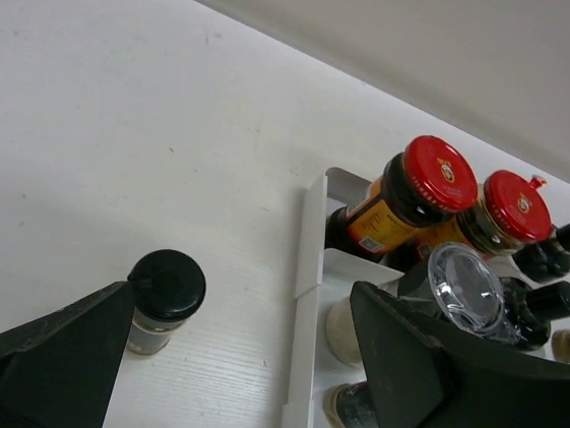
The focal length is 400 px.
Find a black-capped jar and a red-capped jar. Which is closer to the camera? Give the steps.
Black-capped jar: pixel (167, 281), depth ≈ 21.0 cm
Red-capped jar: pixel (427, 184), depth ≈ 28.1 cm
Depths: 21.0 < 28.1
Answer: black-capped jar
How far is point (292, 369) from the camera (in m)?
0.321
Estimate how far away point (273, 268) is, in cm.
36.4
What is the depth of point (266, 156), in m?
0.422
